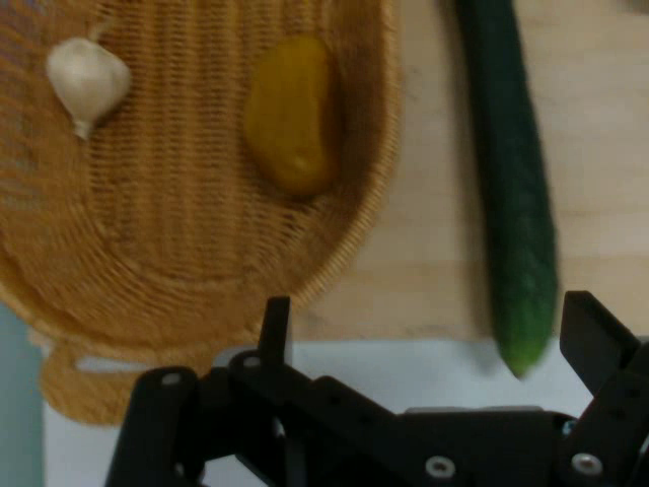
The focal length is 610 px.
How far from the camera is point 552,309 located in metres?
0.322

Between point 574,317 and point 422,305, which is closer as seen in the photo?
point 574,317

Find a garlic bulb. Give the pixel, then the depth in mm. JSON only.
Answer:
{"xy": [86, 78], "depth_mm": 380}

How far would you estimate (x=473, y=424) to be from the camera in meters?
0.114

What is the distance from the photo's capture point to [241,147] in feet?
1.313

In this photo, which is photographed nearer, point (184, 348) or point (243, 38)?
point (184, 348)

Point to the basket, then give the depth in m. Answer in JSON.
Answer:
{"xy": [183, 274], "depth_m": 0.386}

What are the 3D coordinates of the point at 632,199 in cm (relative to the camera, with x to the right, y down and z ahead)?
(17.4, -2.5, 35.1)

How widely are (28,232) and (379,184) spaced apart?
8.86 inches

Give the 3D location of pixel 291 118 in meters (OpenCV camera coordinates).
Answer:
(-0.019, -0.070, 0.344)

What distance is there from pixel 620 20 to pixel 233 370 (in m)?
0.354

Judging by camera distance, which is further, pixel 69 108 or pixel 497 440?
pixel 69 108

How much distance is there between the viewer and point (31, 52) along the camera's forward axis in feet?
1.367

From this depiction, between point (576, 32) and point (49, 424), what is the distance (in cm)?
40.2

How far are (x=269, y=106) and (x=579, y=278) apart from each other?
200mm

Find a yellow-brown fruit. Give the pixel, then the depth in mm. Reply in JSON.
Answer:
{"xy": [291, 114], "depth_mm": 345}

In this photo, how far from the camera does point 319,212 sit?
1.235 feet

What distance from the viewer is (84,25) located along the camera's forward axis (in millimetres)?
433

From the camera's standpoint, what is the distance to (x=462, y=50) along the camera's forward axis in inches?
15.11

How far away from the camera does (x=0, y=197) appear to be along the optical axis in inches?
15.02
